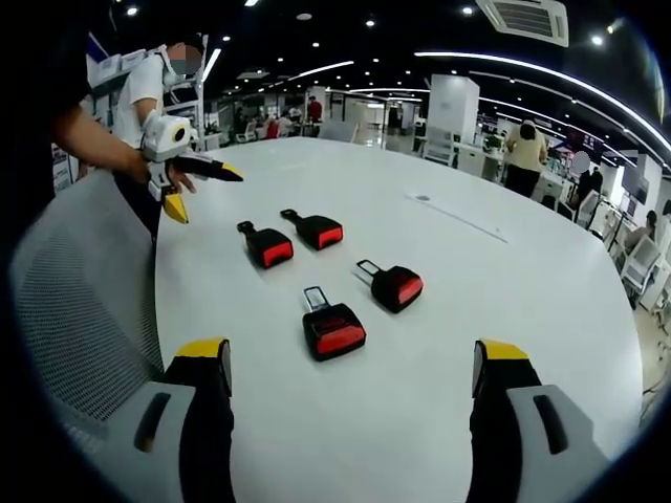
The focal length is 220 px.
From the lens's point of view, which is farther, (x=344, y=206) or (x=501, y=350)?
(x=344, y=206)

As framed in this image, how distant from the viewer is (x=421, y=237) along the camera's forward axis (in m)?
0.413

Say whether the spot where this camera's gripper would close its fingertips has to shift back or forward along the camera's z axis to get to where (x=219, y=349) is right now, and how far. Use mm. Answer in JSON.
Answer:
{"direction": "back", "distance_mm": 41}

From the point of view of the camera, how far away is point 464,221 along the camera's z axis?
1.635 ft

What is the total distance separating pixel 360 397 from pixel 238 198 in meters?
0.550

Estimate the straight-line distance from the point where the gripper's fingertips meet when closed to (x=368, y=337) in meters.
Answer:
0.103

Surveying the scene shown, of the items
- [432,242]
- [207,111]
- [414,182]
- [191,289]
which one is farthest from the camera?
[207,111]

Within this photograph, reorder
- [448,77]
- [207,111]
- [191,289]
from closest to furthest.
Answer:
1. [191,289]
2. [448,77]
3. [207,111]

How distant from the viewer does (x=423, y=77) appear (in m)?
4.302

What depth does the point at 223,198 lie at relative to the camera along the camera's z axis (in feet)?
1.775

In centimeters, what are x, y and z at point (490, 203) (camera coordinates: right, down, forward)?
(53.0, -15.7, 65.9)

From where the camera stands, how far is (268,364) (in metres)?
0.184

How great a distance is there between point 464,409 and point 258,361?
0.206 meters

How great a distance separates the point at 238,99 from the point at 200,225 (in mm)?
6257

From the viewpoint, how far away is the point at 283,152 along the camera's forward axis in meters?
1.095

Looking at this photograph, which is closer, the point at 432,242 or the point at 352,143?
the point at 432,242

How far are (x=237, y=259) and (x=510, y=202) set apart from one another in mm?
983

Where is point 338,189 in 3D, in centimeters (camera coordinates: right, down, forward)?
(-1.3, -16.6, 61.6)

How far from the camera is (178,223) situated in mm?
411

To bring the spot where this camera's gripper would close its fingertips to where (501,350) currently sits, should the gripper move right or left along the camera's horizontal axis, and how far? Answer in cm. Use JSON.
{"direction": "right", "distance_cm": 7.3}

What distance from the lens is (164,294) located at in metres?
0.235

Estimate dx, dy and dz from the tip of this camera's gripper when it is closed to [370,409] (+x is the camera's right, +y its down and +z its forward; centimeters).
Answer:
(2.0, 7.8, 2.8)

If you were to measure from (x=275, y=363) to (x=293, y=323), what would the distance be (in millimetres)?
53

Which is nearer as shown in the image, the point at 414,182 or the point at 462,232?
the point at 462,232

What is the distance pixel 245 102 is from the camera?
4.672m

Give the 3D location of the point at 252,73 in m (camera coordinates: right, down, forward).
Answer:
(-2.315, -4.449, 4.026)

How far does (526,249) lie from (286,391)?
0.570 m
